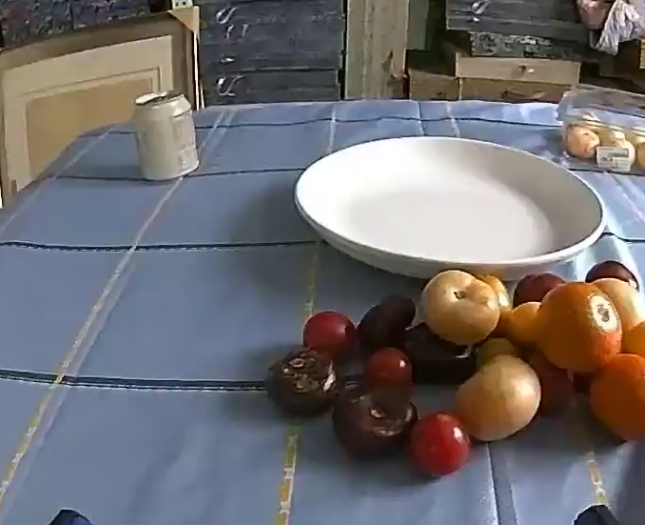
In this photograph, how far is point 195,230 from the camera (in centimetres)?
51.3

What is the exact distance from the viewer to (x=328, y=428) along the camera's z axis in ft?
1.00

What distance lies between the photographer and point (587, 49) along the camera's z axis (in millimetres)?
1425

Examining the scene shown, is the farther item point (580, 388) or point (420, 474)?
point (580, 388)

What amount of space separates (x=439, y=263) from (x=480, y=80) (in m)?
1.26

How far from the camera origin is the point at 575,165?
62.4cm

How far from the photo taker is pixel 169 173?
2.013ft

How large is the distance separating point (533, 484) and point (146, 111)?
1.658 ft

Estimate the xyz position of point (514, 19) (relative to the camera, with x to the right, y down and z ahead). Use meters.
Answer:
(0.498, -0.661, 1.413)

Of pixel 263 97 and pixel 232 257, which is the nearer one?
pixel 232 257

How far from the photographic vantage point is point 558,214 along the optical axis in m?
0.48

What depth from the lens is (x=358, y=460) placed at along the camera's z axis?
0.932ft

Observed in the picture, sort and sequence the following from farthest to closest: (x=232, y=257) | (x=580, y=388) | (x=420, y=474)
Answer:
(x=232, y=257)
(x=580, y=388)
(x=420, y=474)

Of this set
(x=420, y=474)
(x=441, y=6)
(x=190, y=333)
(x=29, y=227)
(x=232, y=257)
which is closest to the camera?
(x=420, y=474)

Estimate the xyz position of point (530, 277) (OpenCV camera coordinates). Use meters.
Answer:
(0.135, 0.008, 0.364)

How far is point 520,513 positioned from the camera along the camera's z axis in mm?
248

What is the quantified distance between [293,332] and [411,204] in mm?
202

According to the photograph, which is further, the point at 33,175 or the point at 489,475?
the point at 33,175

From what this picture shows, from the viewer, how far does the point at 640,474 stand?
0.848 ft

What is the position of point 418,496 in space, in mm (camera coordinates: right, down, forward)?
(46, 111, 262)

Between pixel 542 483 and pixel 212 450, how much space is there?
0.17 metres

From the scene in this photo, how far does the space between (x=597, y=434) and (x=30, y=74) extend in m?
1.62

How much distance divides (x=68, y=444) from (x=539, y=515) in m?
0.26
